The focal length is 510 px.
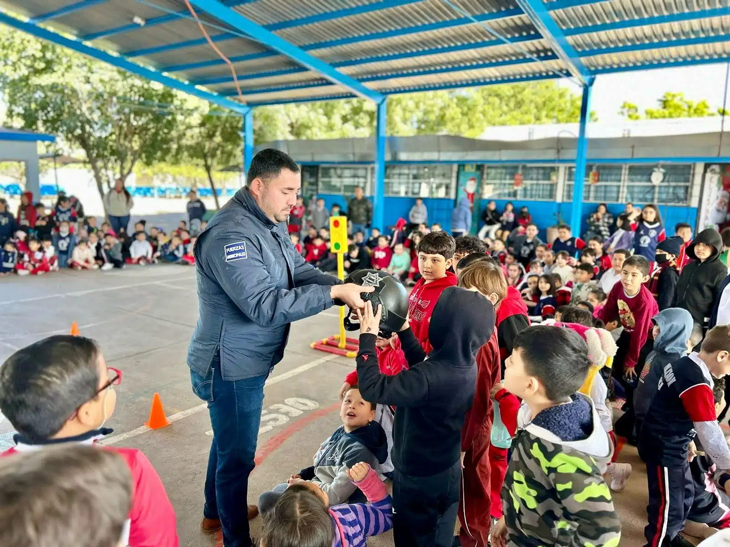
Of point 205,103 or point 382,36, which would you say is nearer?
point 382,36

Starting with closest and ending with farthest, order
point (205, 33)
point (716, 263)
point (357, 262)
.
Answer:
point (716, 263)
point (205, 33)
point (357, 262)

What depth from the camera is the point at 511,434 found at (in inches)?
124

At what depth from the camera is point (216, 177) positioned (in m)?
59.1

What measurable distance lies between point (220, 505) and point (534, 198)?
14.1 metres

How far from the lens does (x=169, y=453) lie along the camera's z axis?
13.1 ft

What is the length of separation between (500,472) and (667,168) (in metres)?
12.6

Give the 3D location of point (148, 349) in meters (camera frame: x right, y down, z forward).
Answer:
(-2.78, 0.98, 6.54)

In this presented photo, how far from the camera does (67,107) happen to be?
18.4m

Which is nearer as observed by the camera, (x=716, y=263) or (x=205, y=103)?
(x=716, y=263)

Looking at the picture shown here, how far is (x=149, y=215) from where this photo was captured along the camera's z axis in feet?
114

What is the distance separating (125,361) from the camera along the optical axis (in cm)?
606

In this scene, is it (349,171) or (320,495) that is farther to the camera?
(349,171)

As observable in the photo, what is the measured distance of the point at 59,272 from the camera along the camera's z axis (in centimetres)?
1180

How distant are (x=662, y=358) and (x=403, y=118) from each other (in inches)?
1300

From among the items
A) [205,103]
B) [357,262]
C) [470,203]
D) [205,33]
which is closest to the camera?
[205,33]

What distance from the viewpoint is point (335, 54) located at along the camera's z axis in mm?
11359

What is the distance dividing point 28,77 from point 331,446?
65.6 feet

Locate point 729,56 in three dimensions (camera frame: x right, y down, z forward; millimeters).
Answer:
(6477, -3852, 9023)

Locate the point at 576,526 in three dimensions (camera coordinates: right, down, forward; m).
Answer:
(0.71, 0.85, 1.71)

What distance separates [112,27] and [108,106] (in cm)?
946

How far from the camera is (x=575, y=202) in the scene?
11734mm

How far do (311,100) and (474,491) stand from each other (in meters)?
13.2
